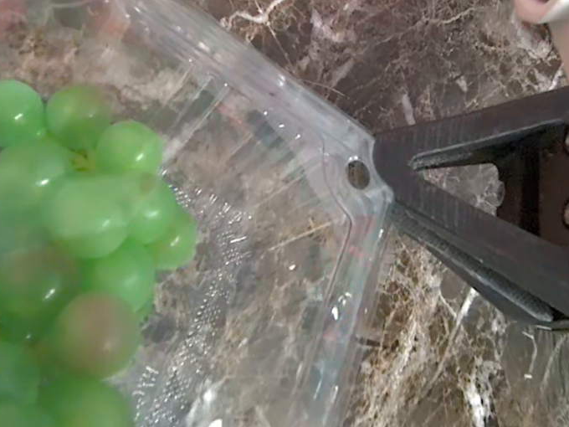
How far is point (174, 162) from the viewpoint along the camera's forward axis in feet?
0.694

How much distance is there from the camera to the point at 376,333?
23.5 centimetres

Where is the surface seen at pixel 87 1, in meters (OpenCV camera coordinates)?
(-0.071, -0.074, 0.209)

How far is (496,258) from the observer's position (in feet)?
0.469

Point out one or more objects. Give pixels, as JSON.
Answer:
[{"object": "clear rectangular plastic punnet", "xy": [255, 152]}]

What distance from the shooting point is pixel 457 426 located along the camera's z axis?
243 mm

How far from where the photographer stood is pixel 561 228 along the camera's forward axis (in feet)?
0.473

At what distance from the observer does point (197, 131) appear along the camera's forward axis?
0.218m

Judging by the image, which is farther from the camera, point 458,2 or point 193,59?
point 458,2

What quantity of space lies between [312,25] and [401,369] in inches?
5.81

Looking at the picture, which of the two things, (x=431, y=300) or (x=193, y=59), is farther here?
(x=431, y=300)

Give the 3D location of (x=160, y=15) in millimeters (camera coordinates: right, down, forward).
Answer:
(-47, -73, 221)

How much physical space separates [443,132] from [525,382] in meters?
0.163

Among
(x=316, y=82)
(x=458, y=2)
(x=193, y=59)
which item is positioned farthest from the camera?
(x=458, y=2)

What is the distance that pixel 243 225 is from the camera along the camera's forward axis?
219 millimetres

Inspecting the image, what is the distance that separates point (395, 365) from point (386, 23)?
15.6cm

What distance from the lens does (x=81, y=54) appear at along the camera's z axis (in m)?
0.204

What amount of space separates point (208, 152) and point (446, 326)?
127mm
